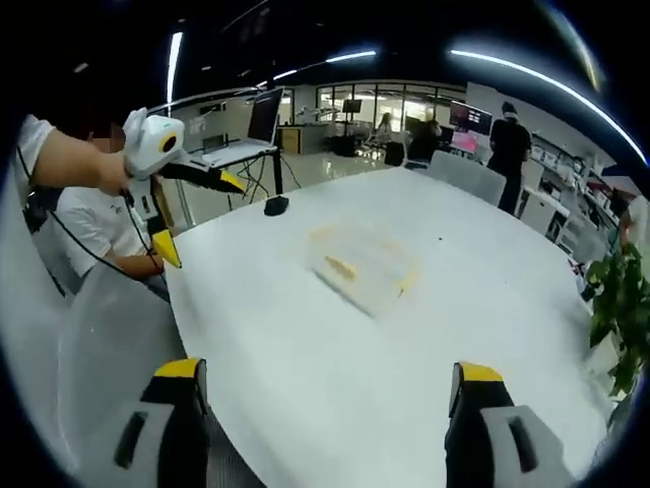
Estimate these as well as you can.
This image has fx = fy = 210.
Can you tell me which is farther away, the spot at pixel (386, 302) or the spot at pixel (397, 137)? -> That's the spot at pixel (397, 137).
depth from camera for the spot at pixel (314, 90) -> About 480.8 cm.
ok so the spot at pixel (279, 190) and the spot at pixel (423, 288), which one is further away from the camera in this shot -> The spot at pixel (279, 190) is deeper.
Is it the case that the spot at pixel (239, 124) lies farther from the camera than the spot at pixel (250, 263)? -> Yes
